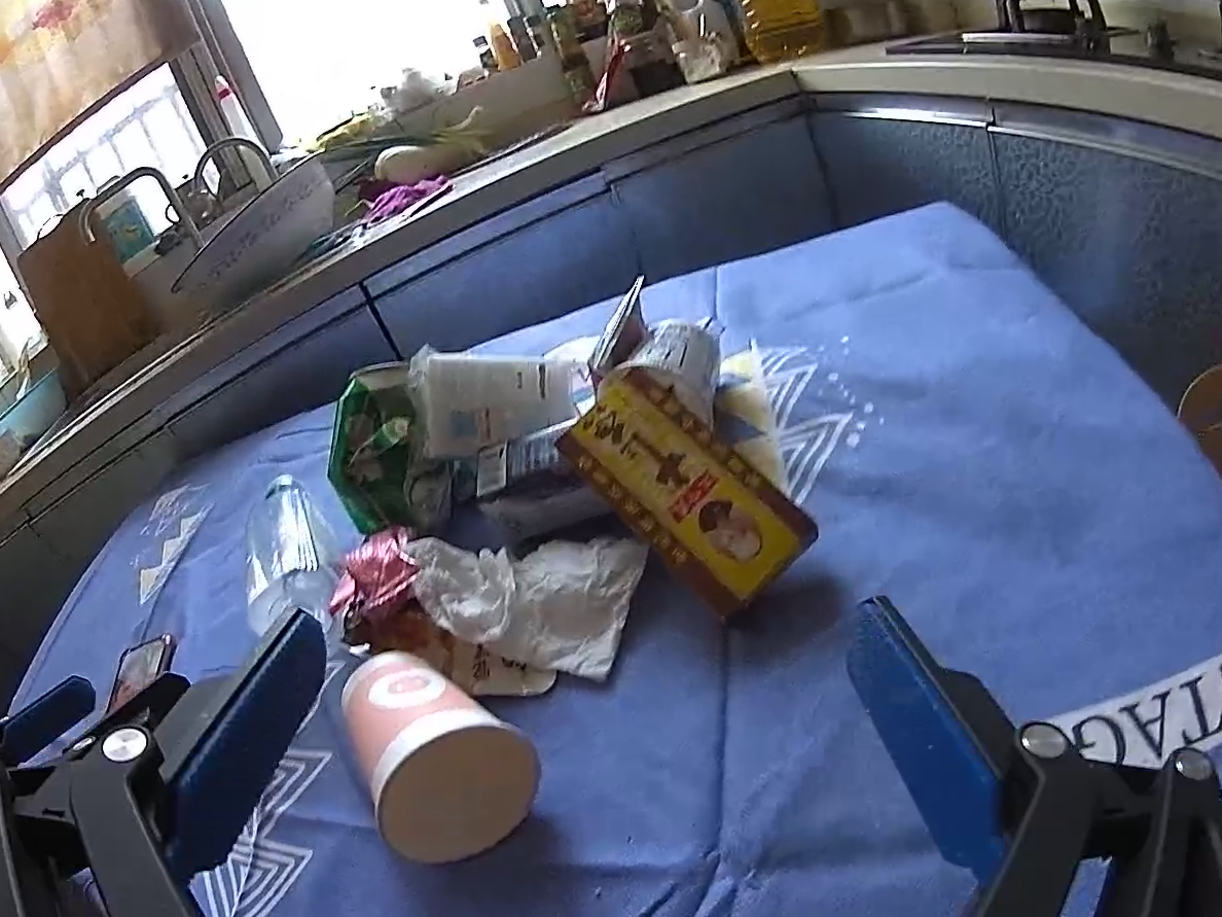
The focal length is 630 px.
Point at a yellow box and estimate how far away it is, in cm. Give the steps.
Pixel: (693, 501)
Endpoints: (641, 535), (725, 443)
Apparent size = √((725 - 641)² + (535 - 443)²) = 125 px
Real size ≈ 5.6 cm
Distance from the camera = focal length · real size / apparent size = 630 · 5.6 / 125 = 28.2 cm
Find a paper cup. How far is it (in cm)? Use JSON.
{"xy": [448, 775], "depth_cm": 20.9}
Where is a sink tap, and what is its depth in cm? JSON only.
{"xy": [145, 171], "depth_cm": 92.9}
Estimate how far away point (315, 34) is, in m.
1.168
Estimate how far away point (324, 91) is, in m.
1.229
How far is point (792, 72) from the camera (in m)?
0.846
